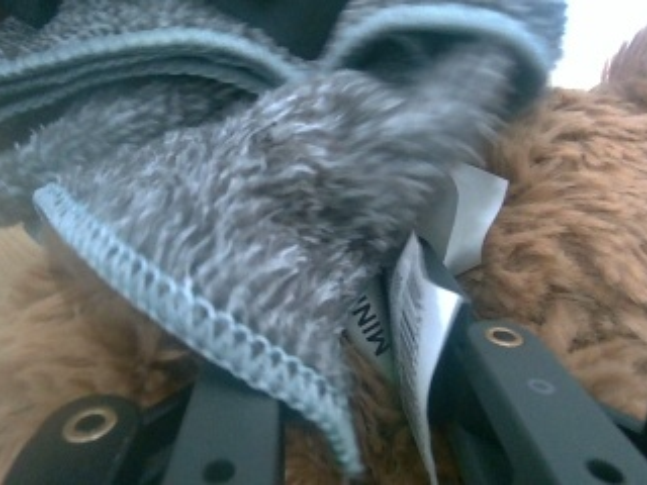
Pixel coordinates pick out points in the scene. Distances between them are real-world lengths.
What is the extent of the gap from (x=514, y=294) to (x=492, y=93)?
0.040 meters

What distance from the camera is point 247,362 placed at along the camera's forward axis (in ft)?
0.212

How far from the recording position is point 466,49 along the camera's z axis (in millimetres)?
81

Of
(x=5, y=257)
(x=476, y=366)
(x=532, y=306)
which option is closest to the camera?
(x=476, y=366)

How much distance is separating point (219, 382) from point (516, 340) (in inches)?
1.90

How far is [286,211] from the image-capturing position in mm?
75

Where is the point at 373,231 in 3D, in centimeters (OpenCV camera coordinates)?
(0.9, -0.2, 7.9)

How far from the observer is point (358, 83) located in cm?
8.0

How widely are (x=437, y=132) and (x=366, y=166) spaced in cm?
1.4

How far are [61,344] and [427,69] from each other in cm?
9.0

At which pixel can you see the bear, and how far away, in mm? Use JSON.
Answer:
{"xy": [611, 233], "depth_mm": 86}

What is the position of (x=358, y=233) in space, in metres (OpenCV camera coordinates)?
(0.006, -0.002, 0.078)

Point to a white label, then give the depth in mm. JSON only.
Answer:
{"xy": [415, 304], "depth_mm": 80}

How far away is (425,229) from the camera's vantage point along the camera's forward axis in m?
0.090

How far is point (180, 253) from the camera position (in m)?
0.068

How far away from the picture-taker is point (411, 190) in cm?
7.9

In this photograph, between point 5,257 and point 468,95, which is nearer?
point 468,95

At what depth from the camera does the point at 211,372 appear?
6.6 cm
